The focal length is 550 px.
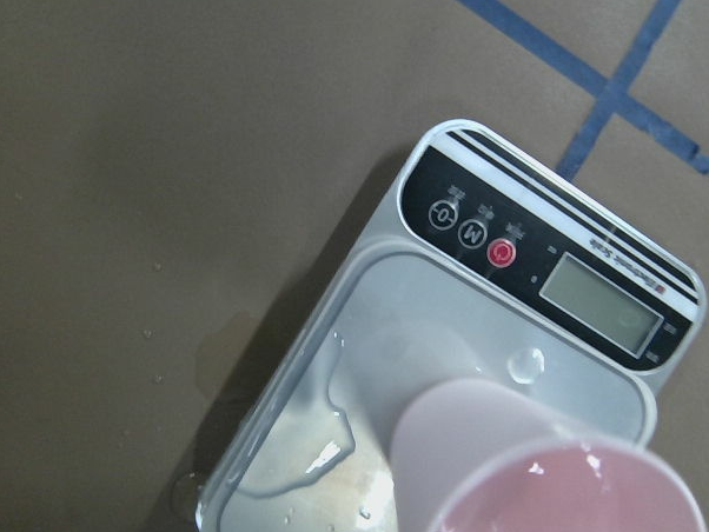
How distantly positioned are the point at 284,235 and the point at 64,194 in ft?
0.29

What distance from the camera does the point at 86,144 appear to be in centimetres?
22.0

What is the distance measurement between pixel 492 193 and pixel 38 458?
0.717 ft

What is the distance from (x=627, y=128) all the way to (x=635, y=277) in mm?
67

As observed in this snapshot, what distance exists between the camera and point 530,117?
0.24 metres

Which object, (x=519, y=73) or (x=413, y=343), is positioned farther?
(x=519, y=73)

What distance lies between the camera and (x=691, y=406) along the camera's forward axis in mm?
260

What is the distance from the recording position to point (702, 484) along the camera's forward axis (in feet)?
0.87

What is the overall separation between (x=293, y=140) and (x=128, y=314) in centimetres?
10.0

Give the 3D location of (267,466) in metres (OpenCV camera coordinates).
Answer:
(-0.034, 0.078, 0.212)

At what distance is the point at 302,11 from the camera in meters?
0.22

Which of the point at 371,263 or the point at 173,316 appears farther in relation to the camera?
the point at 173,316

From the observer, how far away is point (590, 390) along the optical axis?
0.734 ft

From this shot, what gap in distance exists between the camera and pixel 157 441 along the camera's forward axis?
0.23m

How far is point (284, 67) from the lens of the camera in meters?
0.23

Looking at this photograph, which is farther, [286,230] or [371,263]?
[286,230]

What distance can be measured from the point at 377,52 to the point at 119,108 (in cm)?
10.7

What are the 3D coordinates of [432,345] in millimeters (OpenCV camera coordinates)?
(31, 31, 215)

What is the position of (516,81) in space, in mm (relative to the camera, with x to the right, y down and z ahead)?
(69, -79, 235)

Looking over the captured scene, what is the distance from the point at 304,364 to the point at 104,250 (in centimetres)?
9.5

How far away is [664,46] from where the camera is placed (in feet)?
0.79
